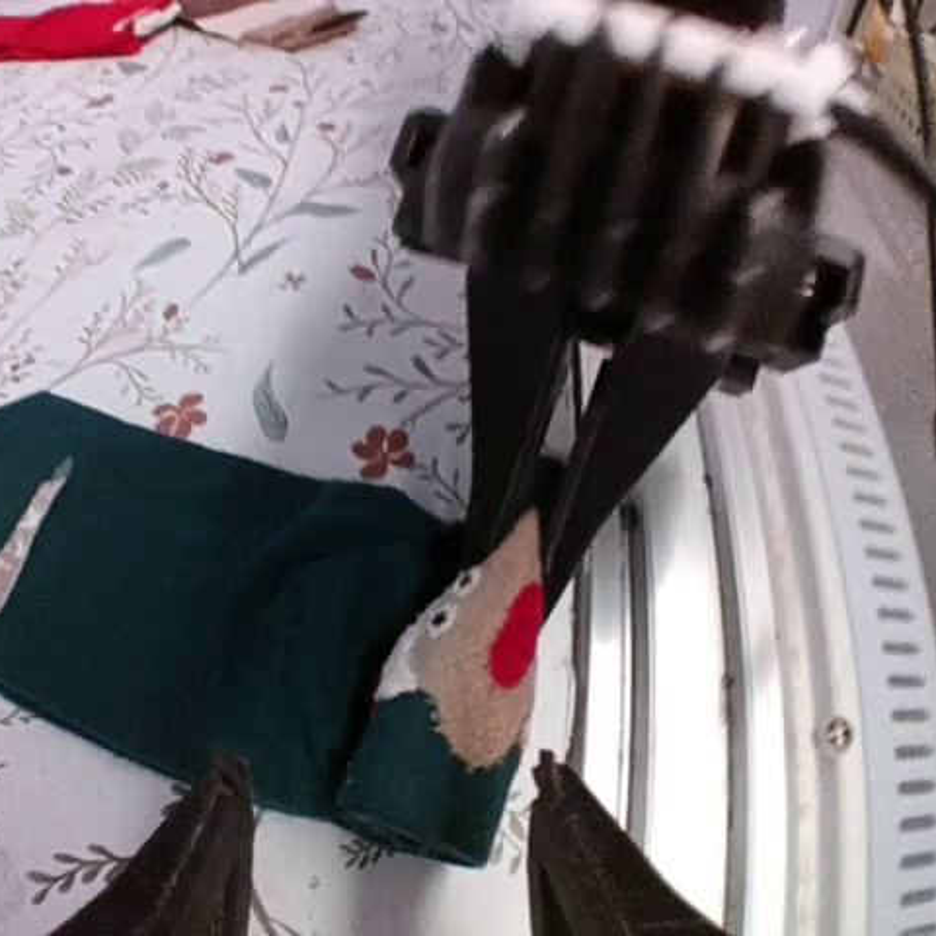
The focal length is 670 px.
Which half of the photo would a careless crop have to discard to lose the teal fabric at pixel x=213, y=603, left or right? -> left
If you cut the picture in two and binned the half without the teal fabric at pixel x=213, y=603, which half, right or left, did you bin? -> right
